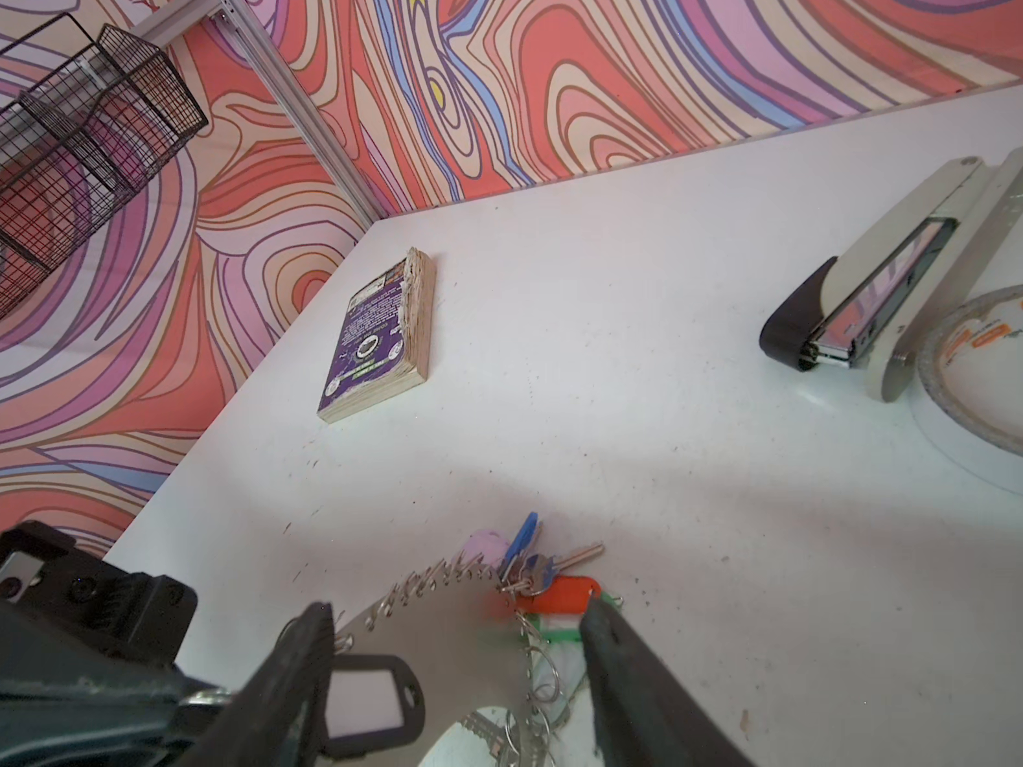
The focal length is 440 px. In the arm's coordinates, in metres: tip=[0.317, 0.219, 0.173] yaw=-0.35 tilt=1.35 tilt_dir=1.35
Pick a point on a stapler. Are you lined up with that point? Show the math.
Stapler: at (884, 293)
Going straight down, the gripper lands at: (634, 758)
Error right in the picture ≈ 0.186 m
Error up in the picture ≈ 0.155 m
Picture right, in the arm's axes = (cos(yaw), sin(yaw)) = (cos(-0.35), sin(-0.35)) = (0.939, -0.343)
Picture up, in the arm's axes = (-sin(yaw), cos(yaw)) = (0.343, 0.939)
Move = error right × picture right + error up × picture up = 0.186 × (0.939, -0.343) + 0.155 × (0.343, 0.939) = (0.228, 0.082) m
Target = tip + move = (0.317, 0.219) + (0.228, 0.082) = (0.545, 0.301) m
Length of the move = √(0.228² + 0.082²) = 0.242 m
Lined up (within 0.02 m)? 0.242 ≥ 0.02, so no
